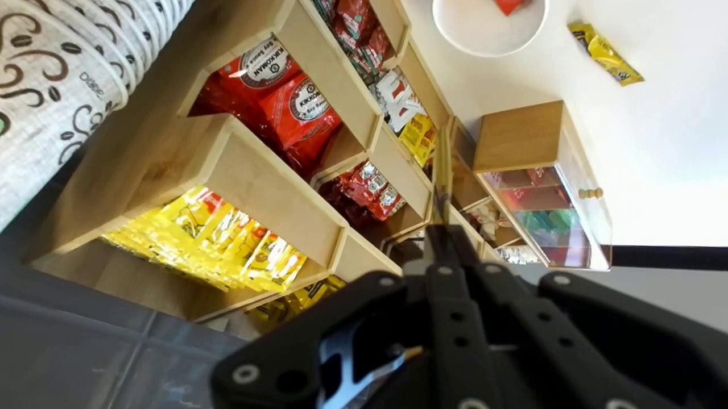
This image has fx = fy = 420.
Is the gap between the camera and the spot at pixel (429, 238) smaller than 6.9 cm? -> No.
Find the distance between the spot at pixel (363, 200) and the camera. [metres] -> 0.497 m.
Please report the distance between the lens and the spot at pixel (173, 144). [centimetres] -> 28.6 cm.
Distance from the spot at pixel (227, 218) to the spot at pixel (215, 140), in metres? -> 0.063 m.
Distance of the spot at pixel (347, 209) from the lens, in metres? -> 0.530 m.
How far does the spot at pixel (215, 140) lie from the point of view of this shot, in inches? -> 10.4 in.
